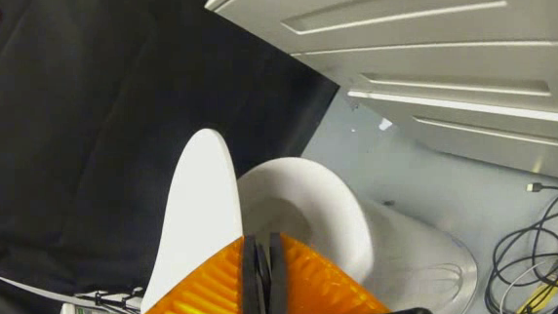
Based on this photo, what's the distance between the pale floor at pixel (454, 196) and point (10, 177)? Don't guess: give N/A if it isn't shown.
128.7 centimetres
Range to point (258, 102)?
116.3 centimetres
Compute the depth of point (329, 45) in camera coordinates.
34.5 centimetres
